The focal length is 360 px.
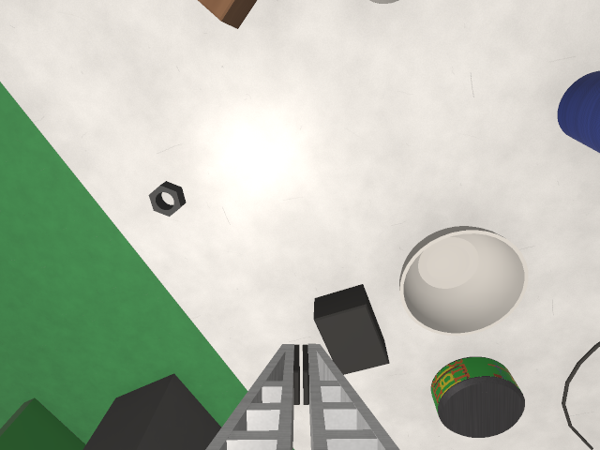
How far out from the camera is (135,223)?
13.58 inches

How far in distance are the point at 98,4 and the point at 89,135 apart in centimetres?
10.2

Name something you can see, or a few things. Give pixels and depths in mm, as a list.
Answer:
- nut (161,203): 328 mm
- bowl (462,280): 342 mm
- can (477,397): 358 mm
- block (351,330): 334 mm

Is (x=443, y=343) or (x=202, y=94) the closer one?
(x=202, y=94)

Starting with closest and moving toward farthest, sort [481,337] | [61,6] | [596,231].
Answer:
[61,6] < [596,231] < [481,337]

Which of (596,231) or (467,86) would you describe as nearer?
(467,86)

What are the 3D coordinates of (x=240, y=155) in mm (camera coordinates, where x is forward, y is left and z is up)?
(313, 51, 60)

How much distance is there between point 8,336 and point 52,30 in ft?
5.444

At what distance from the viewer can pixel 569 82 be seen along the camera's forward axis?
0.902ft

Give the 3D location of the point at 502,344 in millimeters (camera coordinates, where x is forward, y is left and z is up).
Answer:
(374, -208, -123)

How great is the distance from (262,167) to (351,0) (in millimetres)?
142

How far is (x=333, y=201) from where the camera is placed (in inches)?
12.75

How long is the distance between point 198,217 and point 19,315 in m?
1.528

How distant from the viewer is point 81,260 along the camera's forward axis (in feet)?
4.286

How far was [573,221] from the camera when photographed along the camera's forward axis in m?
0.318

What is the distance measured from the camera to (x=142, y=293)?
1.348 metres

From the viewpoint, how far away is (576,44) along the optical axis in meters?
0.265

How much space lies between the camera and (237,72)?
287 mm
